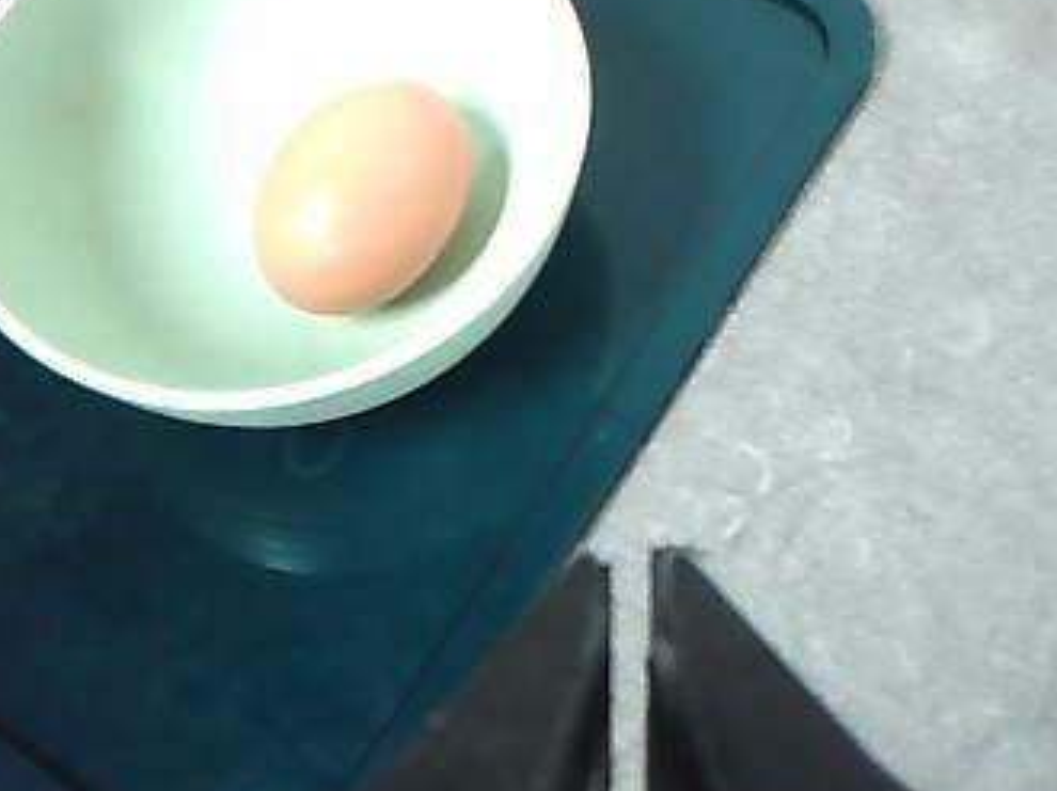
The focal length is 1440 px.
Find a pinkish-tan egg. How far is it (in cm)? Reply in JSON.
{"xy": [363, 196], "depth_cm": 30.7}
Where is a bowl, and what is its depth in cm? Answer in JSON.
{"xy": [152, 65], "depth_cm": 34.1}
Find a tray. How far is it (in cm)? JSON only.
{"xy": [664, 132], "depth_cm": 36.4}
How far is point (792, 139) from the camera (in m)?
0.359
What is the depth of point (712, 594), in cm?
11.5
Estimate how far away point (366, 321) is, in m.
0.332
